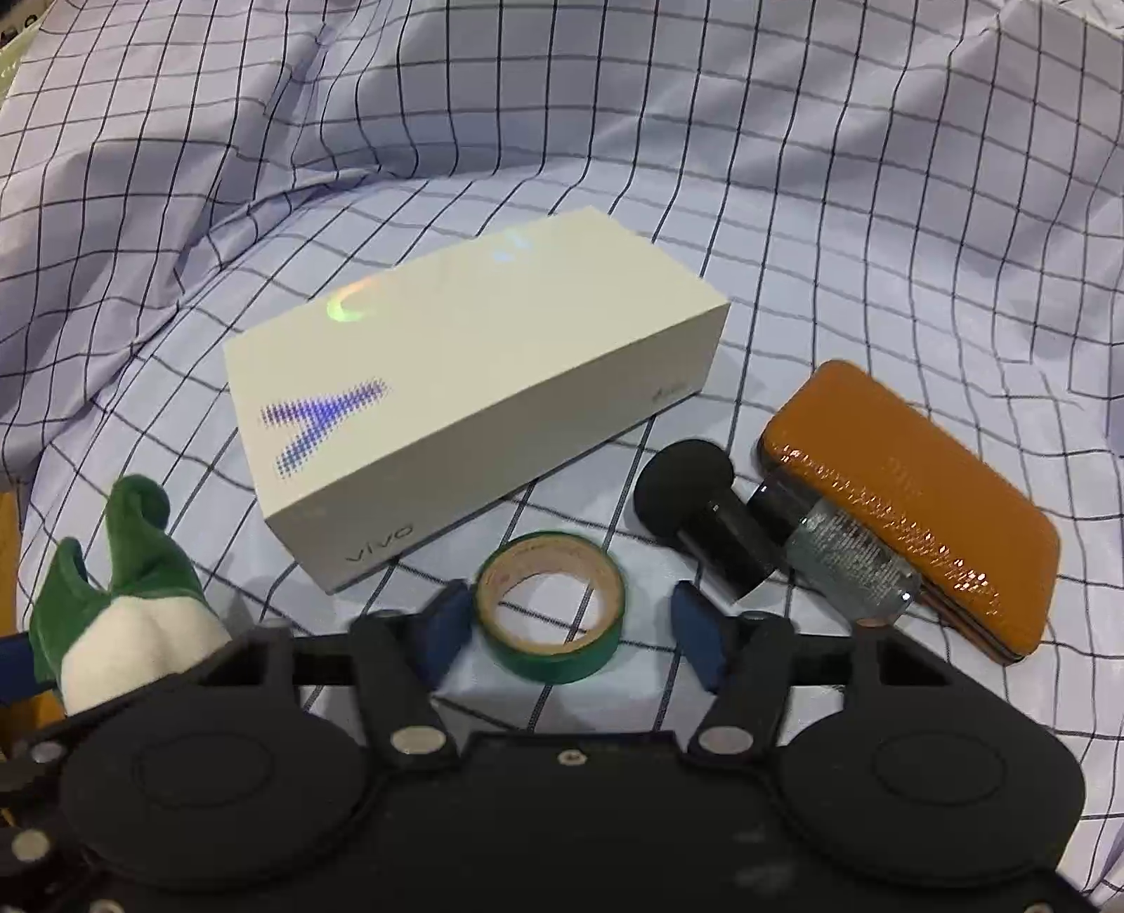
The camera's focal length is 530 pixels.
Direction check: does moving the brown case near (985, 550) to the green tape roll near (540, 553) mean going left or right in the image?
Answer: left
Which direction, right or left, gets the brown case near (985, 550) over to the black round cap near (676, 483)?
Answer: left
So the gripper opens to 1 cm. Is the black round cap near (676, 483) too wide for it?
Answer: yes
